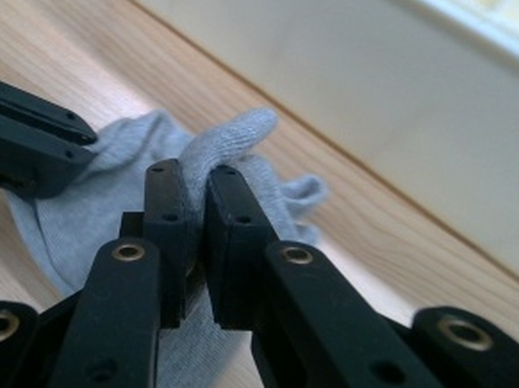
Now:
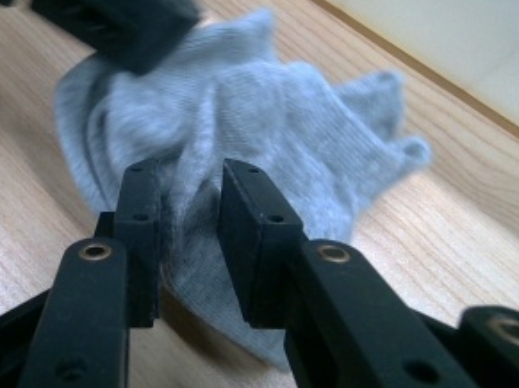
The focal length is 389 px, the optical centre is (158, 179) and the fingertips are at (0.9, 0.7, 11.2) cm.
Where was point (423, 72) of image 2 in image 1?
[331, 145]
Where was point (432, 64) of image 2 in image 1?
[338, 141]
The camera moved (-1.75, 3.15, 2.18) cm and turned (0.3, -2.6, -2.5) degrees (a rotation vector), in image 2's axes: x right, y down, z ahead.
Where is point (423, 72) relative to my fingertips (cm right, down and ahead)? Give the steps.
In image 1: (331, 145)
Lens distortion: small
Without the rotation = (331, 145) rotated by (-0.3, 2.6, 2.5) degrees = (354, 154)
Shift in y = 154 - 72 = 82 px
Pixels from centre = 154 - 179 = -25 px
Depth = (focal length * move down - pixels from centre * move ahead) / shift = (389 * 3.15 - (-25) * 2.18) / 82 = (1225.35 - (-54.5)) / 82 = 1279.85 / 82 = 15.6 cm
Right of the camera ≈ 10.8 cm
Down from the camera ≈ -4.4 cm
From the fingertips = (right, down, depth) - fingertips = (10.8, -4.4, 15.6) - (0.9, 0.7, 11.2) = (9.9, -5.1, 4.4) cm
Between the fingers? no
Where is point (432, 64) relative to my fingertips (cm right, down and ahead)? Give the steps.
In image 1: (338, 141)
Lens distortion: small
Without the rotation = (338, 141) rotated by (-0.3, 2.6, 2.5) degrees = (361, 151)
Shift in y = 151 - 64 = 87 px
Pixels from centre = 151 - 179 = -28 px
Depth = (focal length * move down - pixels from centre * move ahead) / shift = (389 * 3.15 - (-28) * 2.18) / 87 = (1225.35 - (-61.04)) / 87 = 1286.39 / 87 = 14.8 cm
Right of the camera ≈ 10.6 cm
Down from the camera ≈ -4.4 cm
From the fingertips = (right, down, depth) - fingertips = (10.6, -4.4, 14.8) - (0.9, 0.7, 11.2) = (9.7, -5.1, 3.6) cm
Between the fingers? no
